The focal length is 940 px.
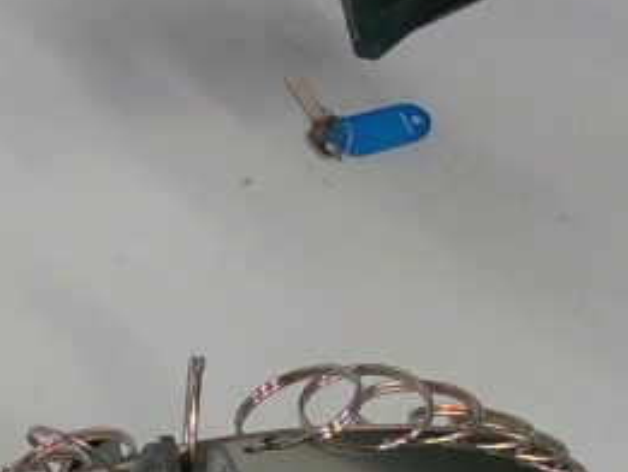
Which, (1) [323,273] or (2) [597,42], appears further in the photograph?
(2) [597,42]

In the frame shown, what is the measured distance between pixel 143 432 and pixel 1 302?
0.09 meters

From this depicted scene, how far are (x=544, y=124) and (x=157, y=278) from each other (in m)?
0.20

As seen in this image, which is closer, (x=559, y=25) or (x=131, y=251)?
(x=131, y=251)

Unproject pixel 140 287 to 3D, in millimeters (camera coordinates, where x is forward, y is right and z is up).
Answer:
(403, -75, -22)

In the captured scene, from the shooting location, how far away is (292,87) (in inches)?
18.59

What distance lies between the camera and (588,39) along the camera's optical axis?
51.0 centimetres

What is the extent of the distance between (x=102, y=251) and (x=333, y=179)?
112 millimetres

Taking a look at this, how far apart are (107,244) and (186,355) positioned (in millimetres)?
66

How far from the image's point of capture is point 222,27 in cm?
49.0

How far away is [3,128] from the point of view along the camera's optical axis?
0.44 m

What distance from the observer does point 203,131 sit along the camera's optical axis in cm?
45.3

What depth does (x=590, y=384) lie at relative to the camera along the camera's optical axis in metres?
0.40

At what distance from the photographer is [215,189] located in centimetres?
43.5

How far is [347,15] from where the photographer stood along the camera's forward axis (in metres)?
0.42

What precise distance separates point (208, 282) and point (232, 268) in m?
0.01

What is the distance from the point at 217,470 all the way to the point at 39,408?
0.861ft

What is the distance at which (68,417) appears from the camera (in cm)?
36.7

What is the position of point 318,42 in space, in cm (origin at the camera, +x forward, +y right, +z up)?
(49.1, 0.1, 9.6)

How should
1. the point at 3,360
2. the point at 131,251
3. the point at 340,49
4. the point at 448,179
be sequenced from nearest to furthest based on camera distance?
the point at 3,360 < the point at 131,251 < the point at 448,179 < the point at 340,49

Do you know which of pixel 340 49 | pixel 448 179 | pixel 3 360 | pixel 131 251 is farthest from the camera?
pixel 340 49

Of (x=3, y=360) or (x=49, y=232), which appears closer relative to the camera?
(x=3, y=360)

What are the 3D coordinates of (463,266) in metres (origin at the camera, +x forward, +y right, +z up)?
(0.427, 0.064, -0.014)
